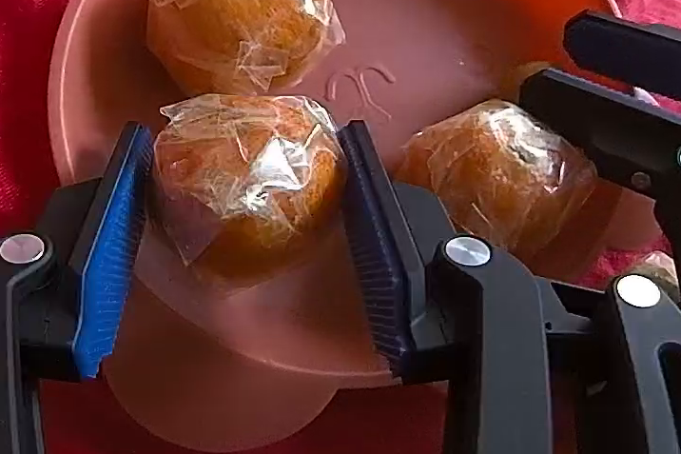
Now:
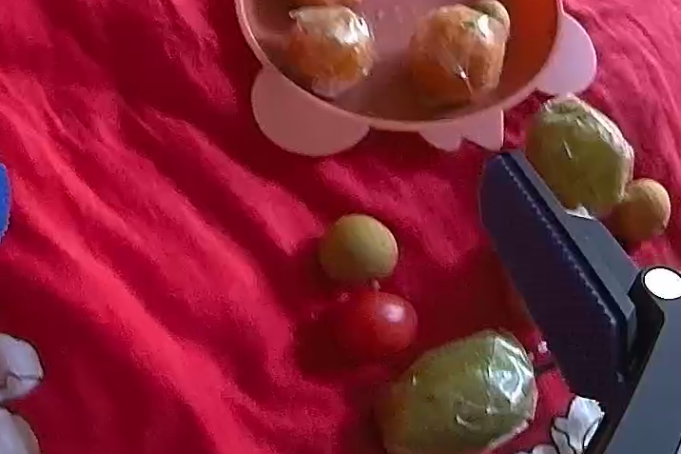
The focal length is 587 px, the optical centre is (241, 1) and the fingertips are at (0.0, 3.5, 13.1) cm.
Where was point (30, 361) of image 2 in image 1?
out of view
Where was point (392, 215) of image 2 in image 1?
out of view
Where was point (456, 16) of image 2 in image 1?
[505, 138]
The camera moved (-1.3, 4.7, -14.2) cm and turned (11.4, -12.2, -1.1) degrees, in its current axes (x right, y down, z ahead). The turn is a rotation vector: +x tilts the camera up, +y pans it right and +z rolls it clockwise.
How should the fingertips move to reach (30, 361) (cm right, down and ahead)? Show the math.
Same point in image 1: out of view, so can't triangulate
Depth ~ 15.8 cm
Right of the camera ~ -7.0 cm
Down from the camera ~ 11.9 cm
Offset = (right, down, depth) - fingertips = (-7.0, 11.9, 15.8) - (0.0, 3.5, 13.1) = (-7.0, 8.4, 2.7) cm
If I closed now, would that point be between the fingertips? no
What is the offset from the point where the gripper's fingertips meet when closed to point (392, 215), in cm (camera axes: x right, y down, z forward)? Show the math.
Same point in image 1: out of view, so can't triangulate
Depth ~ 20.4 cm
Right of the camera ~ 5.6 cm
Down from the camera ~ 8.0 cm
Offset = (right, down, depth) - fingertips = (5.6, 8.0, 20.4) - (0.0, 3.5, 13.1) = (5.6, 4.5, 7.3) cm
If I closed now, would that point be between the fingertips? no
